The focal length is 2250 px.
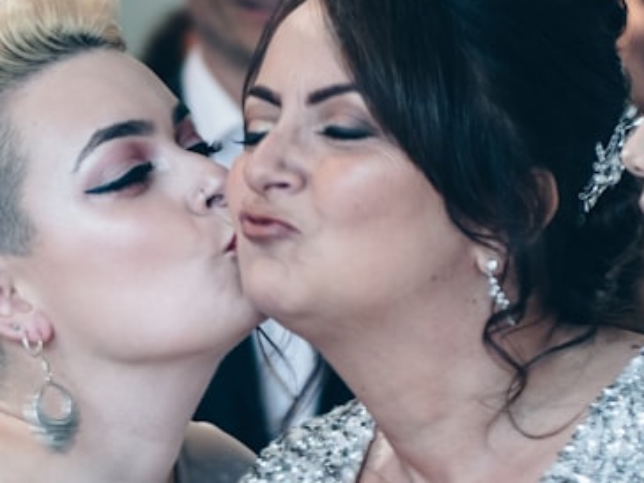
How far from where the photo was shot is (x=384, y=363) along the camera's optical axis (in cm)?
249

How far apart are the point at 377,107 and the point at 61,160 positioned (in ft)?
1.44

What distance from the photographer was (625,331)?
8.44 ft

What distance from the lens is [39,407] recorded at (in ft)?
8.79

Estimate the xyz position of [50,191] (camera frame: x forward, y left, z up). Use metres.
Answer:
(2.64, 0.32, 0.06)

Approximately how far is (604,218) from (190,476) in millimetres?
666

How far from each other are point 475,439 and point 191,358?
1.14 feet

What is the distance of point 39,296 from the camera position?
105 inches

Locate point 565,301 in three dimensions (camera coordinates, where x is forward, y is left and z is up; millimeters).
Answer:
(2560, -276, -68)

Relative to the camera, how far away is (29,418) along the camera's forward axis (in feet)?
8.86

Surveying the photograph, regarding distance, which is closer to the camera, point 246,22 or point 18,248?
point 18,248

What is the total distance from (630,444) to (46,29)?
2.87ft

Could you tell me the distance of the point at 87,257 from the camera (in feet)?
8.61

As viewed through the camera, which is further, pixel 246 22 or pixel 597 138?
pixel 246 22

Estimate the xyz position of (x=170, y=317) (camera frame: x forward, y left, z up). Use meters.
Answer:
(2.57, 0.17, -0.09)

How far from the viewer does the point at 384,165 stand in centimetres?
241

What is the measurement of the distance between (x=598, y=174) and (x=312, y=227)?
0.36 meters

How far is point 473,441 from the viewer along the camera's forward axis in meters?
2.52

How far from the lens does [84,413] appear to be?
268 cm

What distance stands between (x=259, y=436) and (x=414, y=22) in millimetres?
1194
